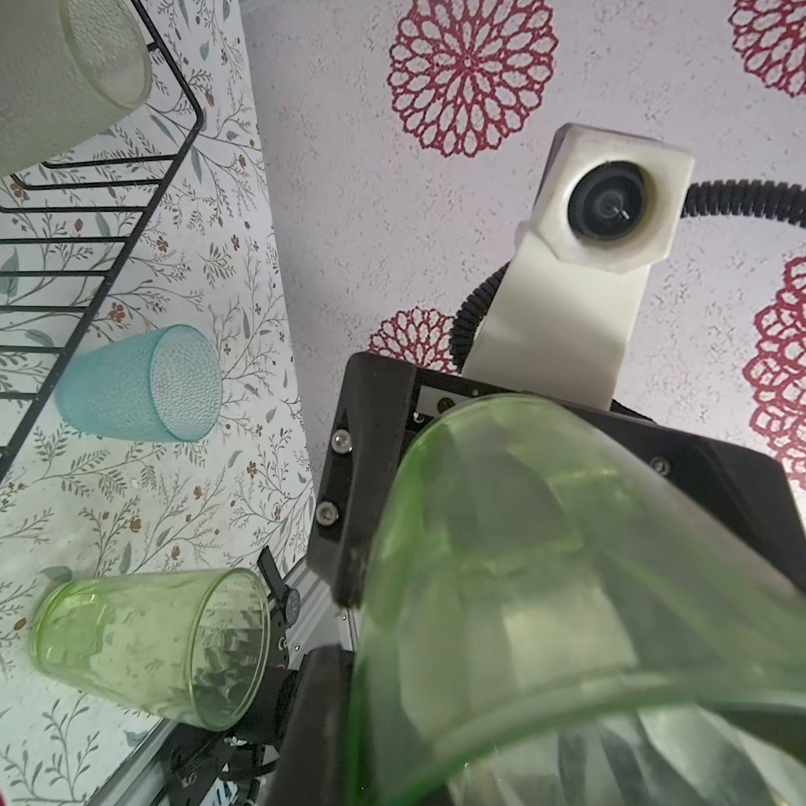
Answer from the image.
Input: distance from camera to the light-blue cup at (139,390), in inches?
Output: 12.6 in
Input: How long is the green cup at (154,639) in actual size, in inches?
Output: 5.9 in
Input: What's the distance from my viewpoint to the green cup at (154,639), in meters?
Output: 0.288 m
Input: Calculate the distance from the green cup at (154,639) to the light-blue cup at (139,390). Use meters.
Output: 0.137 m
